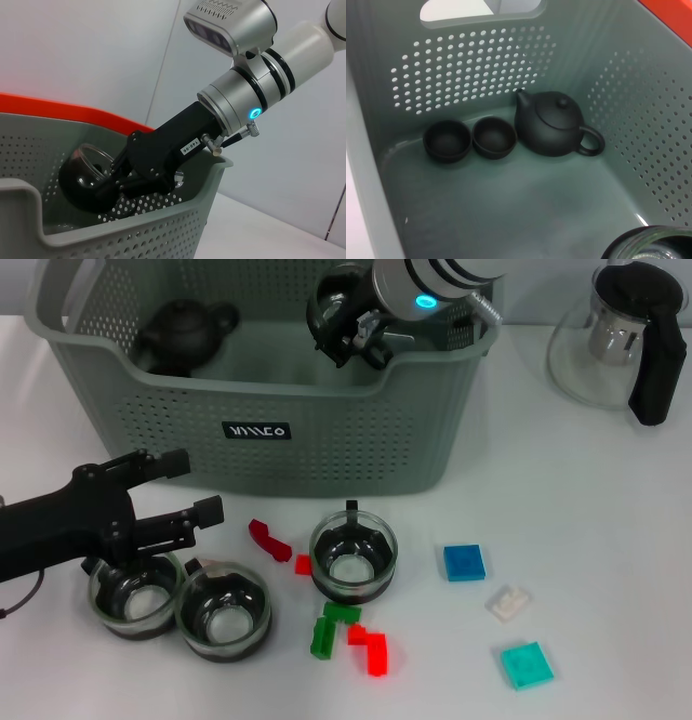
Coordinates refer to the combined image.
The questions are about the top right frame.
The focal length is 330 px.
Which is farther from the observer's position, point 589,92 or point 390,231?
point 589,92

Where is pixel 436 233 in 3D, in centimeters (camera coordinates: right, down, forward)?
(-7.6, 9.2, 29.5)

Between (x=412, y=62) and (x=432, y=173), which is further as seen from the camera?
(x=432, y=173)

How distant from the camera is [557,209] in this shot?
0.339 m

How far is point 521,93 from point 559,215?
138 mm

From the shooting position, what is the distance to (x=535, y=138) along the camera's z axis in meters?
0.351

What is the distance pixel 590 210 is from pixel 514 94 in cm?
15.5

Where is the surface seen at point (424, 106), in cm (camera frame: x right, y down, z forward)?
(-9.7, -2.4, 33.0)

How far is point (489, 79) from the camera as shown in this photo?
34.7 centimetres

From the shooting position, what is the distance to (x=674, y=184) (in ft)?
1.037

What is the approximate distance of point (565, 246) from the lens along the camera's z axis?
31.7cm

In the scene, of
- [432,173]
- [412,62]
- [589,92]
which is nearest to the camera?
[412,62]

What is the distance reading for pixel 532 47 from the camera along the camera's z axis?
335 millimetres

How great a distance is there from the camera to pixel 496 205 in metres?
0.325

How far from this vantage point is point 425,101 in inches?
12.80

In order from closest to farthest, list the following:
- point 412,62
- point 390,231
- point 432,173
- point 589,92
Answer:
point 390,231 < point 412,62 < point 432,173 < point 589,92

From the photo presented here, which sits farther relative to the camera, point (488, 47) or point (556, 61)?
point (556, 61)

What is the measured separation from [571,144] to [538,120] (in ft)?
0.152

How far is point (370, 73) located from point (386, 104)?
0.045m

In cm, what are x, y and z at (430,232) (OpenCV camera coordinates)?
(-8.2, 9.1, 29.4)

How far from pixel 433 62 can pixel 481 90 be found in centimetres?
7.2

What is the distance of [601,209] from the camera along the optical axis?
352mm

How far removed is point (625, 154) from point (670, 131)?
0.211ft
